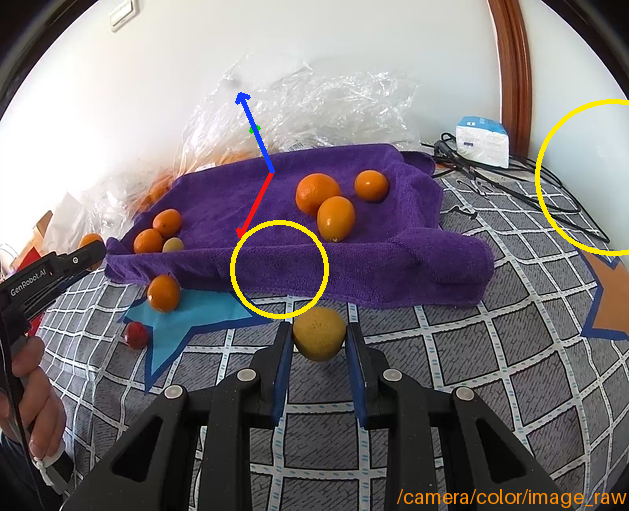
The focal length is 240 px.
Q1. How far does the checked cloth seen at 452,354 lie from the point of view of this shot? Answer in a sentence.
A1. In camera coordinates, the checked cloth seen at 452,354 has a depth of 4.6 inches.

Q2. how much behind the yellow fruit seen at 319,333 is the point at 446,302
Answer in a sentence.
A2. Measured from the camera, the point at 446,302 sits behind the yellow fruit seen at 319,333 by 1.2 inches.

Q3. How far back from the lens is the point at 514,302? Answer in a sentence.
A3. The estimated depth of the point at 514,302 from the camera is 4.9 inches.

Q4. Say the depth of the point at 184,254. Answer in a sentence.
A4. The z-distance from the camera to the point at 184,254 is 6.9 inches.

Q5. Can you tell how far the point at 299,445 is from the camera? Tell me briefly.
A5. The point at 299,445 is at a depth of 3.9 inches.

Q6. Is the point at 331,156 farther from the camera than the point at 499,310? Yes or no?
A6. yes

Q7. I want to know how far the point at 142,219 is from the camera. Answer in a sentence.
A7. The distance between the lens and the point at 142,219 is 10.4 inches.

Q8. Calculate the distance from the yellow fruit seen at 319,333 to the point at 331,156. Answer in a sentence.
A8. The real-world distance between the yellow fruit seen at 319,333 and the point at 331,156 is approximately 10.1 inches.

